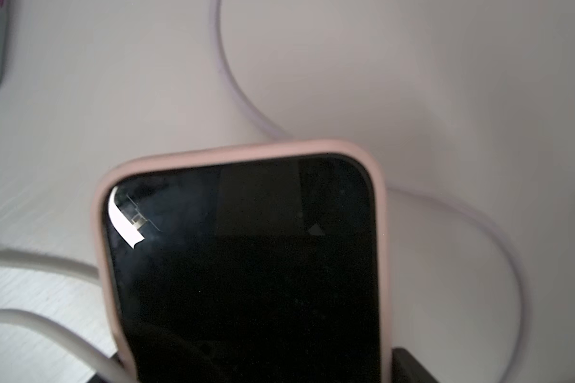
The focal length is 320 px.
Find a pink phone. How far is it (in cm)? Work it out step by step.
Pixel: (241, 237)
Edge pixels: (108, 317), (389, 308)
Span in the image = √((389 - 108)² + (317 - 308)²) = 281 px
Actual span ≈ 7.8 cm
Distance = focal length × actual span / span in the image = 320 × 7.8 / 281 = 8.9 cm
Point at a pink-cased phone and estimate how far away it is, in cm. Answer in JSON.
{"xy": [282, 150], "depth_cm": 8.9}
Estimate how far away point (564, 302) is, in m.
0.173
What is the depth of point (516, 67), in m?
0.173
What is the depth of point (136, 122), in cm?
15.8
